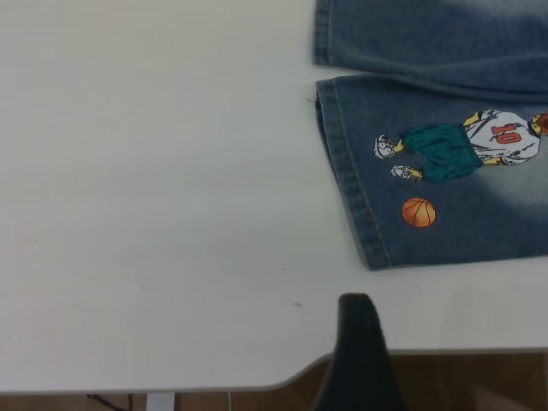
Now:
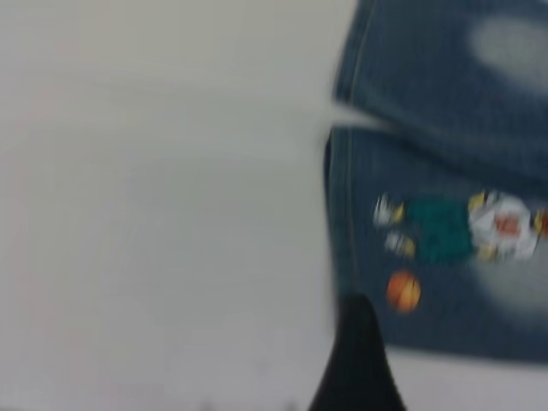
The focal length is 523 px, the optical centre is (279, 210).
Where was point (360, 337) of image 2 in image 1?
on the gripper
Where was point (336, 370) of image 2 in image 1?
on the gripper
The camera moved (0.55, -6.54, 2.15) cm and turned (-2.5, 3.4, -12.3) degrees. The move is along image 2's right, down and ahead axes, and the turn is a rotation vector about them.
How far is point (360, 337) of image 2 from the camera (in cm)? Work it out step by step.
In image 1: it moves with the camera, so can't triangulate
Depth by eye ≈ 10.5 cm
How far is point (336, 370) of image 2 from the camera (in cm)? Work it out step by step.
In image 1: it moves with the camera, so can't triangulate
Depth by eye ≈ 9.5 cm
